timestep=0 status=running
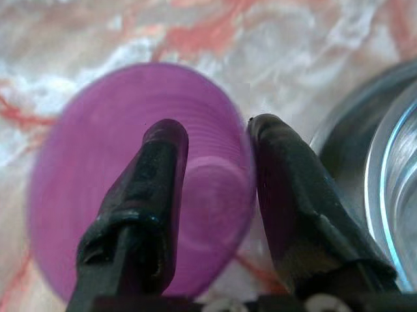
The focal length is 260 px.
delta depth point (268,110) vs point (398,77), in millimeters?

~38 mm

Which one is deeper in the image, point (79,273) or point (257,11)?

Point (257,11)

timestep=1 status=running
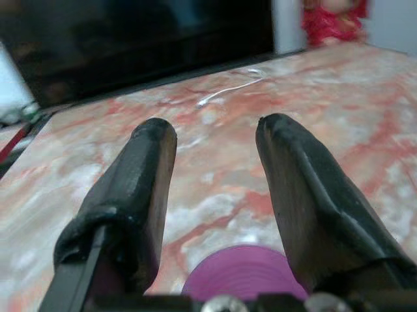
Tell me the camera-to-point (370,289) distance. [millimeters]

~60 mm

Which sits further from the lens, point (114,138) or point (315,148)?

Point (114,138)

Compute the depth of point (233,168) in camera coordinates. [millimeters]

~366 mm

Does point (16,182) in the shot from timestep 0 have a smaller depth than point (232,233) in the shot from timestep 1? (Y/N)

Y

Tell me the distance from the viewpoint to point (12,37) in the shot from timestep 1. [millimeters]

~942 mm

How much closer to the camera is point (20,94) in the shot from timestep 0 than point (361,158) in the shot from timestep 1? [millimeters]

97 mm

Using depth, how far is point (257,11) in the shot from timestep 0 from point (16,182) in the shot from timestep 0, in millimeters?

~231 mm

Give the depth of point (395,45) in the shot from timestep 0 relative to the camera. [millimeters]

~178 mm

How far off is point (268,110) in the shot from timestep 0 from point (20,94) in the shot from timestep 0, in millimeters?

~221 mm

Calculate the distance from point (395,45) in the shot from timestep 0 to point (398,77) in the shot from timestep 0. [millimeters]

~61 mm

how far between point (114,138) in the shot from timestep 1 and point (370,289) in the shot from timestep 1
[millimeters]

~514 mm

